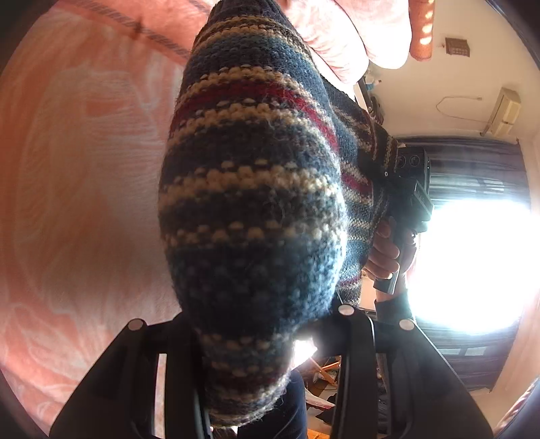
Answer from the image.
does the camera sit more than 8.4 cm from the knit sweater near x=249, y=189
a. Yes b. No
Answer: b
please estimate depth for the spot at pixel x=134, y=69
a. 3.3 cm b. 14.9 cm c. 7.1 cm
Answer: b
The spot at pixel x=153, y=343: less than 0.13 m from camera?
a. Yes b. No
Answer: a
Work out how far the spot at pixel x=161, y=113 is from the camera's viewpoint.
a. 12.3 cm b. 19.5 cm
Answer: b
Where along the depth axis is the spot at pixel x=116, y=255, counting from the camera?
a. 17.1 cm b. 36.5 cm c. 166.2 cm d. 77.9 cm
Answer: a
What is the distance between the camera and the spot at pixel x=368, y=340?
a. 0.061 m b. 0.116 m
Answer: a
